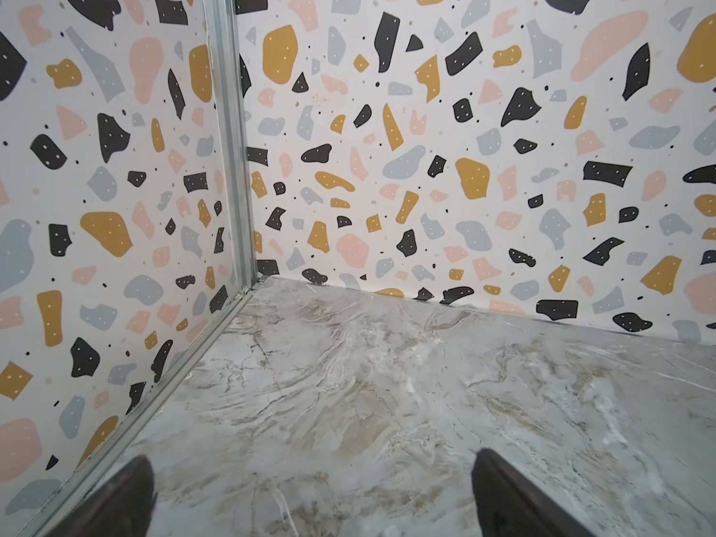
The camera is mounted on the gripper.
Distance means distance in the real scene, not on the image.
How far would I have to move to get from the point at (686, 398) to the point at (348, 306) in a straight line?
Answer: 40.3 cm
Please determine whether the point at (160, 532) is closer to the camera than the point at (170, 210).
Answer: yes
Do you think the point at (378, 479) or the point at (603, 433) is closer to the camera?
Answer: the point at (378, 479)
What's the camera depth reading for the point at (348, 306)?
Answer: 51.0 cm
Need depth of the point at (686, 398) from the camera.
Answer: 41.4 cm
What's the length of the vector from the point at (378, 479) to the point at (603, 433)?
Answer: 24.0 cm
